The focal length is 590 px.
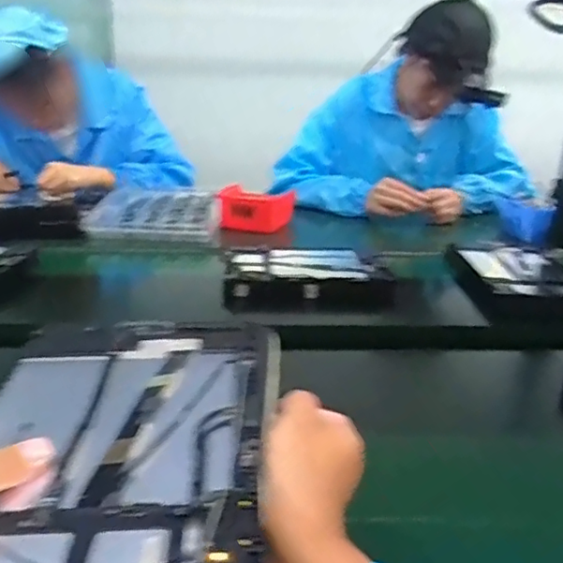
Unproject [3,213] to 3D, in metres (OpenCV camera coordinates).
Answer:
(-0.469, -0.114, 1.003)

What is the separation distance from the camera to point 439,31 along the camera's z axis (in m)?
1.182

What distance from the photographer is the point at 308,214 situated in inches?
47.80

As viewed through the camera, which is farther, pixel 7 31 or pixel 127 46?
pixel 127 46

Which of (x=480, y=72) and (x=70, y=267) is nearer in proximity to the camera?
(x=70, y=267)

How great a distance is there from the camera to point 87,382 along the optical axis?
33.9 centimetres

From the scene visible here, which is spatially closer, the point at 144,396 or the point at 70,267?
the point at 144,396

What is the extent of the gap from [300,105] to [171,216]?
105.3 centimetres

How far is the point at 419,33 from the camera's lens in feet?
3.964

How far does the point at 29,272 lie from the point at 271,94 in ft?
4.187

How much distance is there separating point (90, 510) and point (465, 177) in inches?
46.52

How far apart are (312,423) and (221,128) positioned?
6.655 feet

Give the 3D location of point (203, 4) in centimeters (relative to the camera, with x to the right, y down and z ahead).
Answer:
(-24.0, -84.7, 187.6)

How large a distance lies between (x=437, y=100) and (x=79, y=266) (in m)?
0.747

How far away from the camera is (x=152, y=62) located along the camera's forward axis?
2127 millimetres

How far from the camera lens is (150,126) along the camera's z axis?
134.2cm

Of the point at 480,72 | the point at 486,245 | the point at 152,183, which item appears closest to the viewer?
the point at 486,245

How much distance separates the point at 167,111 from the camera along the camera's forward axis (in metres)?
2.258

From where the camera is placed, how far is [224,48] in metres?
1.962

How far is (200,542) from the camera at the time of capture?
22.2 centimetres

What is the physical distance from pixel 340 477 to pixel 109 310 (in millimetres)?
845

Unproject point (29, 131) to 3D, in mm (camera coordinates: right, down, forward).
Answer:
(-548, -324, 1304)

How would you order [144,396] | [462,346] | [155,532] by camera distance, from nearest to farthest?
1. [155,532]
2. [144,396]
3. [462,346]
